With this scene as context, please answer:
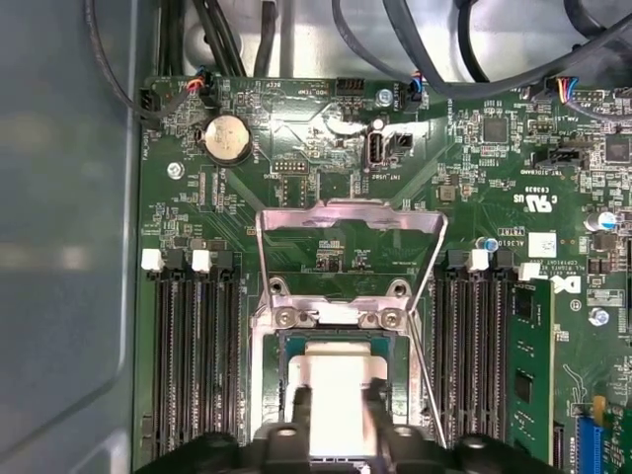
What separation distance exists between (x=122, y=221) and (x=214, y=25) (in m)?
0.106

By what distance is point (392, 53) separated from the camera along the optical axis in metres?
0.194

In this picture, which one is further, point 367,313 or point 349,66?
point 349,66

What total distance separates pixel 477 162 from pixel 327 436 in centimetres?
13.5

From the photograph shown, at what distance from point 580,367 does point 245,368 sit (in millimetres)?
154

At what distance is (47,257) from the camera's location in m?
0.118

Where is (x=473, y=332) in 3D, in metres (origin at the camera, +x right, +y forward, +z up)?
(0.071, 0.174, -0.040)

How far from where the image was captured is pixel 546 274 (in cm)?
18.0

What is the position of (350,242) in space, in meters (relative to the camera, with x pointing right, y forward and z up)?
(0.016, 0.178, 0.000)

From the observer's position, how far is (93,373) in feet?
0.477

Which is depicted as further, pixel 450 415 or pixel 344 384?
pixel 450 415

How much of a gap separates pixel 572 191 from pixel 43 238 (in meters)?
0.212

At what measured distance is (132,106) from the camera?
0.157 m

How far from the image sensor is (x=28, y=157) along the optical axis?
0.108 meters

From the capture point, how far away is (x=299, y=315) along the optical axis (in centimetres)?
17.2

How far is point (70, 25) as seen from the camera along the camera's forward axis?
0.127m

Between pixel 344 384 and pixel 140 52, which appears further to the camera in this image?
pixel 140 52
